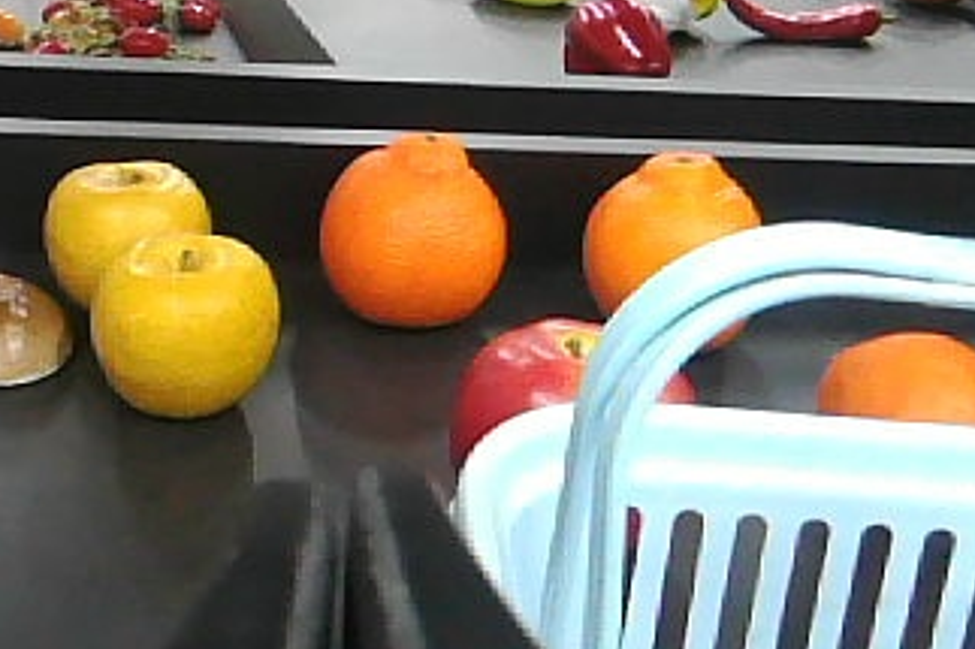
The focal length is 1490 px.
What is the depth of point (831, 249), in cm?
24.5
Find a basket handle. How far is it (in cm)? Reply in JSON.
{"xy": [762, 267], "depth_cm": 24.6}
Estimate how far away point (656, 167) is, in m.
0.750
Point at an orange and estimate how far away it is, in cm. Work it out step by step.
Location: (415, 221)
Edges: (413, 134), (413, 327)
Apparent span = 327 - 134 = 193 px
Physical span ≈ 9.7 cm
Distance from the camera = focal length * physical span / apparent span = 1490 * 9.7 / 193 = 74.9 cm
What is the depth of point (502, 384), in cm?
57.1
